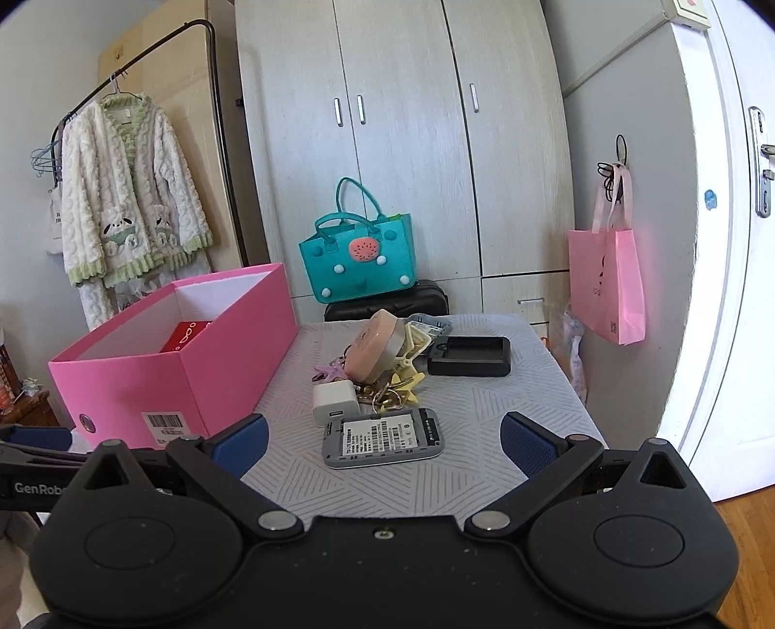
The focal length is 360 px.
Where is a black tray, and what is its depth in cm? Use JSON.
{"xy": [470, 356], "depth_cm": 40.4}
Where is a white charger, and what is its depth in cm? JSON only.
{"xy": [334, 402], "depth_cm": 33.1}
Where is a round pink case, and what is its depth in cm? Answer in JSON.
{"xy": [376, 346], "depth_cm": 36.8}
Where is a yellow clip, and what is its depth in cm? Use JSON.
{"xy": [393, 392], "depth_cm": 35.1}
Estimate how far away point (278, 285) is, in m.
0.48
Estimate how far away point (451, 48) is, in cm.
87.1
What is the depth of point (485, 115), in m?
0.96
